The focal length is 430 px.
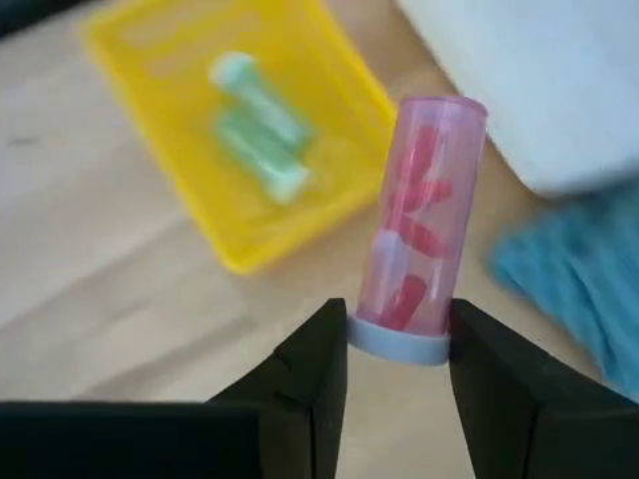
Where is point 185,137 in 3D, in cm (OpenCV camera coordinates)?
(-7.3, -5.6, 24.3)

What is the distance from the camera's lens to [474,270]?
257 mm

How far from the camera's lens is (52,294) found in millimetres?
242

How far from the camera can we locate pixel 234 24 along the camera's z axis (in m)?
0.273

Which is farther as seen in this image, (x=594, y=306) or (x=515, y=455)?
(x=594, y=306)

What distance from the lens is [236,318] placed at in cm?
24.4

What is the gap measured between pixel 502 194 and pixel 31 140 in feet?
0.927

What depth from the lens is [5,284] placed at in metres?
0.241

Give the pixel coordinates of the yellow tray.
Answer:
(187,147)

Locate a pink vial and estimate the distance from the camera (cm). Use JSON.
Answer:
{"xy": [416, 226], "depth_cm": 10.4}

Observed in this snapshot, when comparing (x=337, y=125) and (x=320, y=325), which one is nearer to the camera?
(x=320, y=325)

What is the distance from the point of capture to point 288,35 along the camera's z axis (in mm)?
274

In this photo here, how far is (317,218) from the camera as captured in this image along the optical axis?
239mm

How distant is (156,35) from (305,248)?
0.156m

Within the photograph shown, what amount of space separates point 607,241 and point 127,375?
279 mm

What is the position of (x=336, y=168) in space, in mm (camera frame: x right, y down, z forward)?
(10, -43, 259)

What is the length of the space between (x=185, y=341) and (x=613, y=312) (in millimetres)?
235

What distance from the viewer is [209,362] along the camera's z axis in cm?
23.9

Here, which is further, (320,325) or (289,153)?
(289,153)
